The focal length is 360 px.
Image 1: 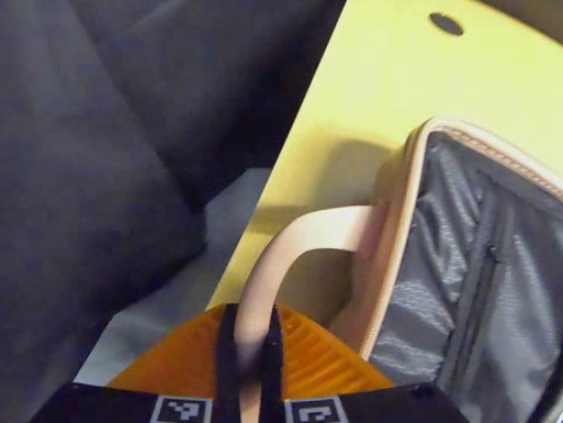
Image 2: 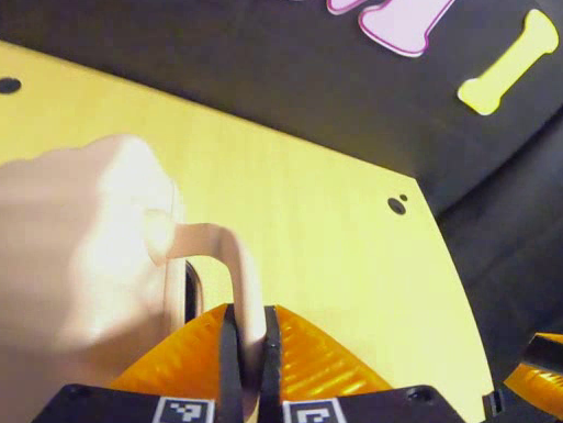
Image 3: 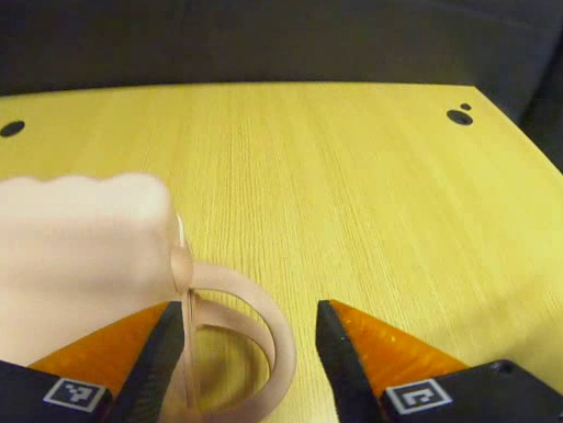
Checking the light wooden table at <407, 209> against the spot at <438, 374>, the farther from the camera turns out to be the light wooden table at <407, 209>.
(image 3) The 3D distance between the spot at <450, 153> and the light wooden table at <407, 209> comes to 18.7 centimetres.
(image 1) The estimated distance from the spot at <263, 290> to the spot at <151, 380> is 6.6 centimetres.
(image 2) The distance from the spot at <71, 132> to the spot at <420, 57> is 62.9 centimetres.
